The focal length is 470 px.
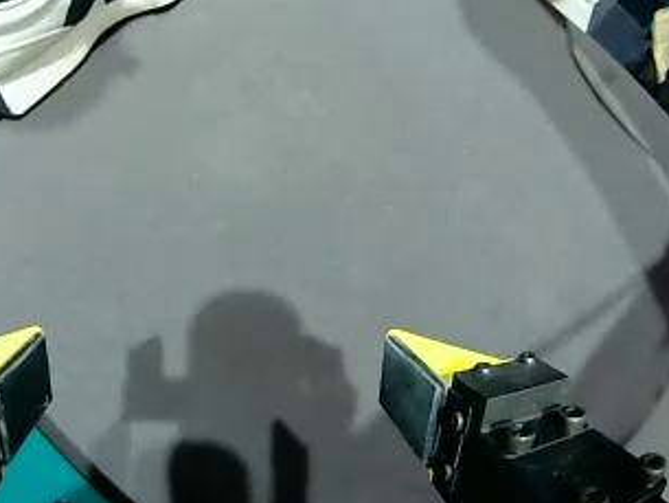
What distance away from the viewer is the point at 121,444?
0.798ft

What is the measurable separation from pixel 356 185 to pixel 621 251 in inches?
10.40

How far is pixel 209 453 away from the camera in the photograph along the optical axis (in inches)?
10.09

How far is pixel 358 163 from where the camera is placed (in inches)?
12.91

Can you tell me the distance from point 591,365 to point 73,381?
1.245ft

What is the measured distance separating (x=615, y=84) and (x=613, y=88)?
1.0cm

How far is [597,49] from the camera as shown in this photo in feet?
1.446

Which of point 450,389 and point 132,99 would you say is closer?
point 450,389

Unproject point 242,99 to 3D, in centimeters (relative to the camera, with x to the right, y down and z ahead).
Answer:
(-6.5, -10.9, 31.9)

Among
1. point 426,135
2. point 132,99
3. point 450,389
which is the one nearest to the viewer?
point 450,389

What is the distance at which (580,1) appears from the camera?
2.654ft

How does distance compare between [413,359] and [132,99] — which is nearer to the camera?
[413,359]

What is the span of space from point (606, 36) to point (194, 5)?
1730mm

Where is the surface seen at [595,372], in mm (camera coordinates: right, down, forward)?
(221, 107, 336)

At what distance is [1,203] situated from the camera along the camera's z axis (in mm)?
256

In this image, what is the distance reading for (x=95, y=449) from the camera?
0.781 ft

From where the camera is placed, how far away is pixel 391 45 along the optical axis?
0.365 meters

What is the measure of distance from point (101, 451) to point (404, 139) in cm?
29.9

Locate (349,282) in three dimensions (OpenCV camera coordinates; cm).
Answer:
(1.0, 2.0, 30.5)

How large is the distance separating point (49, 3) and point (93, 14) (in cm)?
4.8

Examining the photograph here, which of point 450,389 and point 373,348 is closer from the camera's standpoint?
point 450,389

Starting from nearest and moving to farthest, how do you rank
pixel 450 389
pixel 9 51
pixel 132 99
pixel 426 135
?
1. pixel 450 389
2. pixel 9 51
3. pixel 132 99
4. pixel 426 135

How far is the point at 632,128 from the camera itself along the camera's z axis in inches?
16.51
